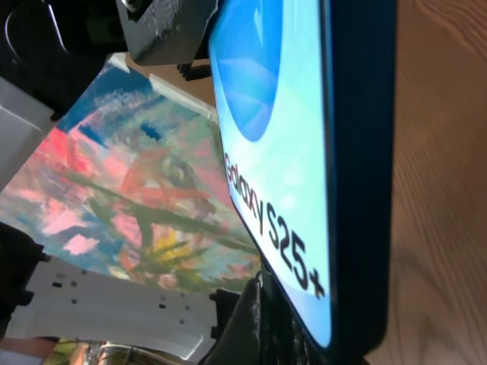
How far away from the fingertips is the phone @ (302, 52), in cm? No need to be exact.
That's about 8 centimetres.

